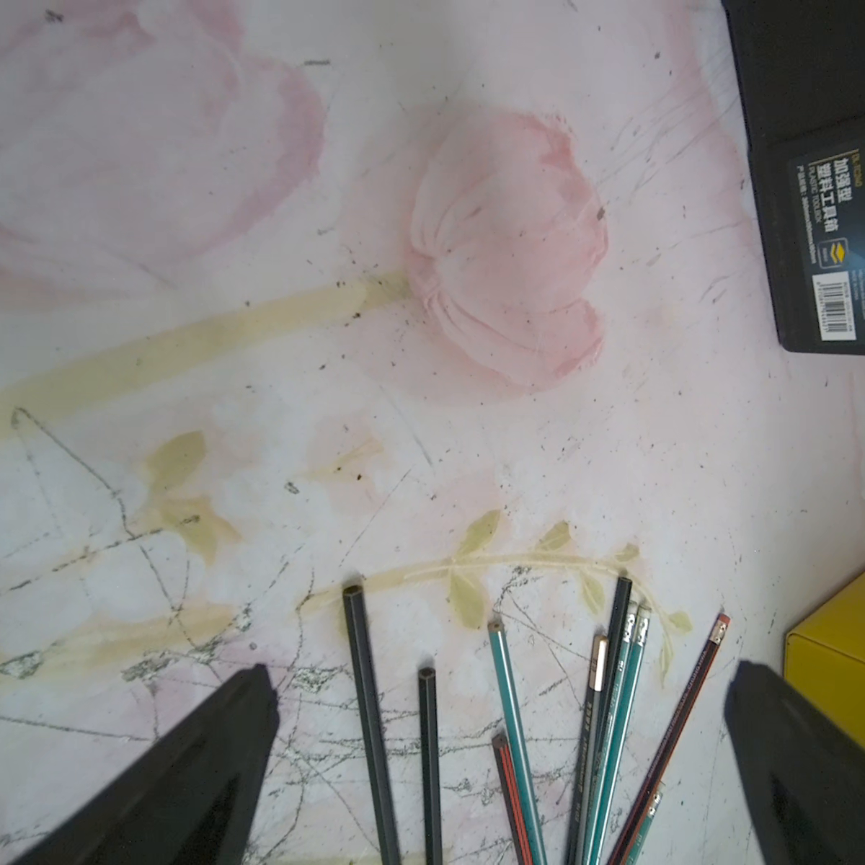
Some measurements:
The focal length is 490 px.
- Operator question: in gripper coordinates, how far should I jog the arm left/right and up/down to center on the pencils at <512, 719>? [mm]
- right 5 millimeters; down 130 millimeters
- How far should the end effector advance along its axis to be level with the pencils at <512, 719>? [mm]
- 81 millimeters
